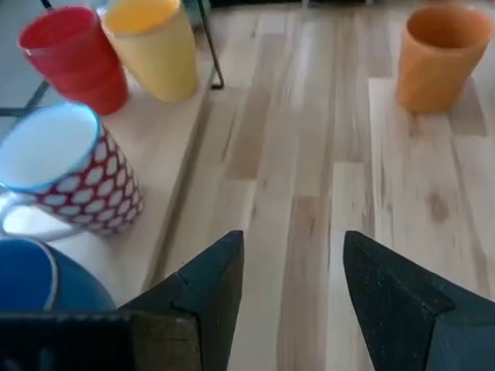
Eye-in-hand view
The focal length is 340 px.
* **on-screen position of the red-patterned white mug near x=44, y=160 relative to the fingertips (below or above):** Above
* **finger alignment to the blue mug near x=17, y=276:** Left by 7.4 inches, down by 3.2 inches
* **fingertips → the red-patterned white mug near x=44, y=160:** 9.7 inches
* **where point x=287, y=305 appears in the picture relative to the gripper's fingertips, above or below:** Below
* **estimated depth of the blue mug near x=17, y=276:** 9.2 inches
